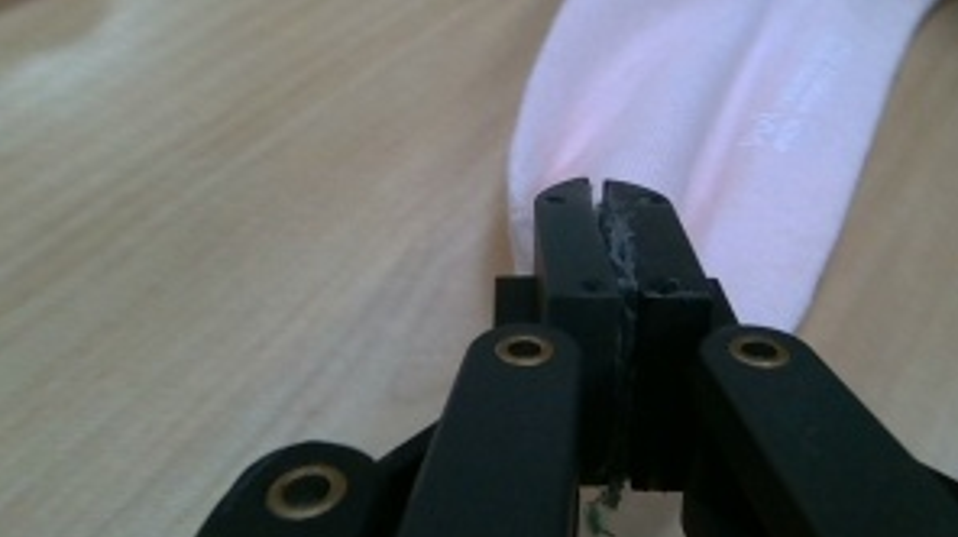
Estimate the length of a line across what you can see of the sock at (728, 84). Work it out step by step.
Real span ≈ 7.0 cm
Opposite edges: (564, 2), (865, 152)
Span in the image = √((865 − 564)² + (152 − 2)²) = 336 px
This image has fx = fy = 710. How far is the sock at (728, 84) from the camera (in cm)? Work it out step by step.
Depth = focal length × real span / span in the image = 710 × 7.0 / 336 = 14.8 cm
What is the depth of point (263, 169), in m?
0.13
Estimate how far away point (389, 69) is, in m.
0.15
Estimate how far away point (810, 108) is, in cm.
14.2
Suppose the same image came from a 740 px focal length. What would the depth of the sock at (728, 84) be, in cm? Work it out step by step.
Depth = focal length × real span / span in the image = 740 × 7.0 / 336 = 15.4 cm
